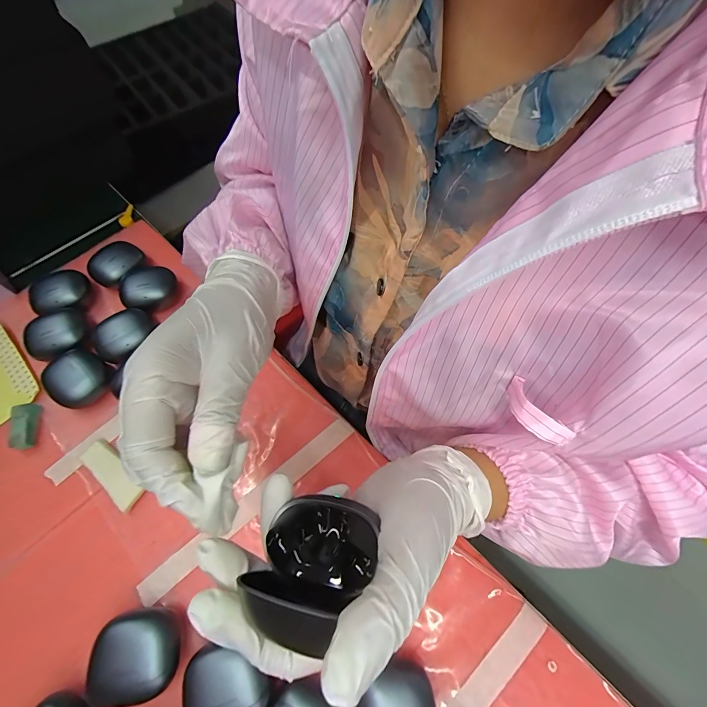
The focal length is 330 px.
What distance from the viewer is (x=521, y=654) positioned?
24.5 cm

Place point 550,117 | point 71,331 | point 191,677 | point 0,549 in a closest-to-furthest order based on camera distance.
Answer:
point 550,117
point 191,677
point 0,549
point 71,331

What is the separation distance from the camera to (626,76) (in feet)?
0.32

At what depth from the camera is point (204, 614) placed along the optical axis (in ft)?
0.46

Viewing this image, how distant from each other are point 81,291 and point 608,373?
0.47 m

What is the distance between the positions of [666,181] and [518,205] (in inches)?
1.59

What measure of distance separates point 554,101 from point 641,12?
25 millimetres

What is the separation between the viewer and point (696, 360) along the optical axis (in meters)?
0.12

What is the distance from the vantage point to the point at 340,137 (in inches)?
7.49

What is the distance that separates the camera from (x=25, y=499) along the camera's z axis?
0.942 feet

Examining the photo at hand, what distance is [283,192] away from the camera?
25.2 centimetres

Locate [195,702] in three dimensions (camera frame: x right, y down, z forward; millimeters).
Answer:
(-100, 222, 213)

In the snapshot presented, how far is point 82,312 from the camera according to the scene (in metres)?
0.36

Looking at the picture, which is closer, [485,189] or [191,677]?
[485,189]

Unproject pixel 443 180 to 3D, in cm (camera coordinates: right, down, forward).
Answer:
(4.2, -8.1, 15.6)

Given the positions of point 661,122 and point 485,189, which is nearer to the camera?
point 661,122

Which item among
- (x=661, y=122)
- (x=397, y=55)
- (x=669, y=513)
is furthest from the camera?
(x=669, y=513)

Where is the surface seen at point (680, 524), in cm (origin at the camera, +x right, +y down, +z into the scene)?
(19.1, 10.0, 19.6)

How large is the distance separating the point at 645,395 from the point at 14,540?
438mm

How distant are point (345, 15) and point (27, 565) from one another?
42.5 centimetres

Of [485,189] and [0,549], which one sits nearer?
[485,189]

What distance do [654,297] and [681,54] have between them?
0.242 feet

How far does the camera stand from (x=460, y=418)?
8.38 inches
